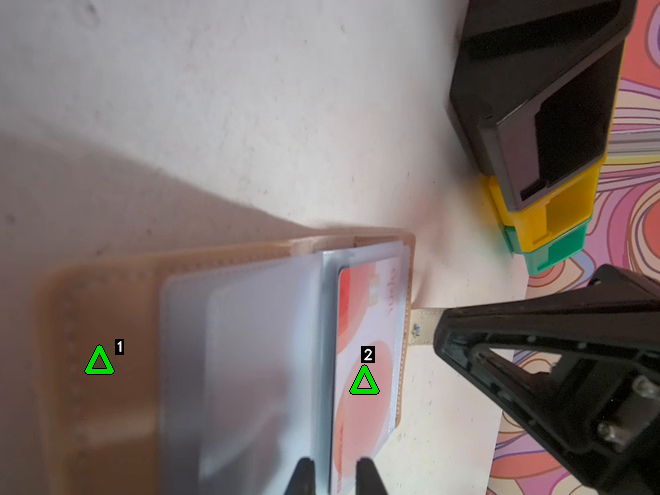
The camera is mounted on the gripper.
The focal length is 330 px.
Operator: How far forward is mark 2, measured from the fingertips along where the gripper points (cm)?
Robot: 5.3 centimetres
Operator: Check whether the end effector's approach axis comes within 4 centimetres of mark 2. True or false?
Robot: true
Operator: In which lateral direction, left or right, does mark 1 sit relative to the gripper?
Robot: left
